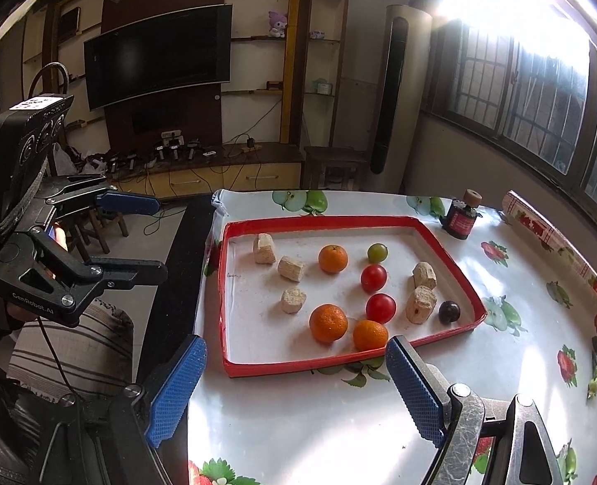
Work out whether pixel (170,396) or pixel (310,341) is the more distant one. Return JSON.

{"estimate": "pixel (310,341)"}

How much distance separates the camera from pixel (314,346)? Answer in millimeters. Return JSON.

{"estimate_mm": 230}

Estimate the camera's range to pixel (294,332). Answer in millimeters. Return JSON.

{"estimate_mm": 241}

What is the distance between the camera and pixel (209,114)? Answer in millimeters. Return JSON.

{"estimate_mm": 1816}

